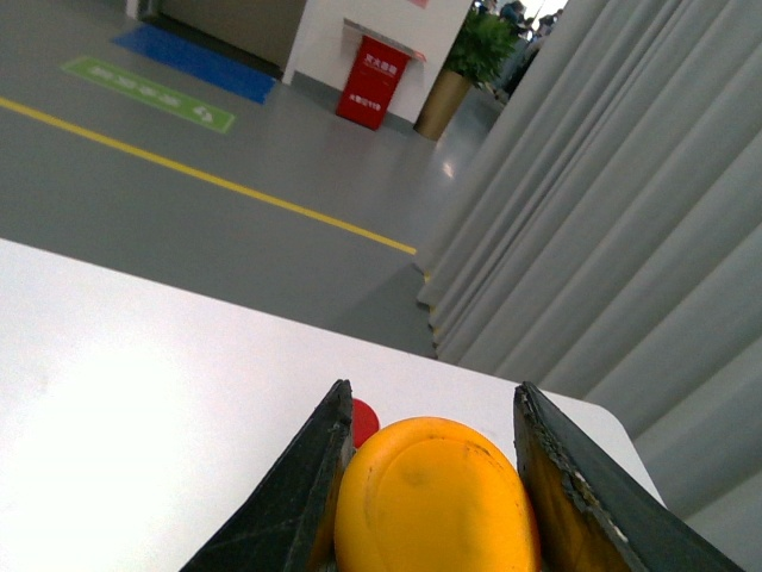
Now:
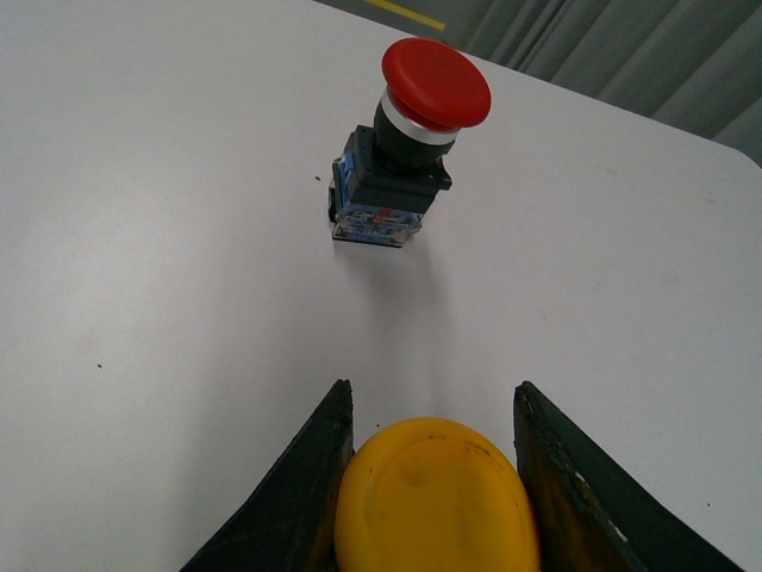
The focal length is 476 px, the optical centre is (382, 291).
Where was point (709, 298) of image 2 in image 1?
hidden
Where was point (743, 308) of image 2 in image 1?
hidden
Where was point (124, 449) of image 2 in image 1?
out of view
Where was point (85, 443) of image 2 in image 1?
out of view
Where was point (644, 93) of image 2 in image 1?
[568, 330]
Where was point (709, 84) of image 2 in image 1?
[609, 330]
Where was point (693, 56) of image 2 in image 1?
[598, 307]
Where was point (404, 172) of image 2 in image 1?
hidden
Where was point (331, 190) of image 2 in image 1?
hidden
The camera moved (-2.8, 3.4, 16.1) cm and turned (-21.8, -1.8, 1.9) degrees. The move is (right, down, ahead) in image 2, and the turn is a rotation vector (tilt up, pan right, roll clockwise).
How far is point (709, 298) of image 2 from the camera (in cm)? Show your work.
Same point in image 1: hidden, so can't triangulate
Estimated depth ≈ 27.9 cm
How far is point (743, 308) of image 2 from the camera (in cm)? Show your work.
Same point in image 1: hidden, so can't triangulate
Estimated depth ≈ 28.8 cm
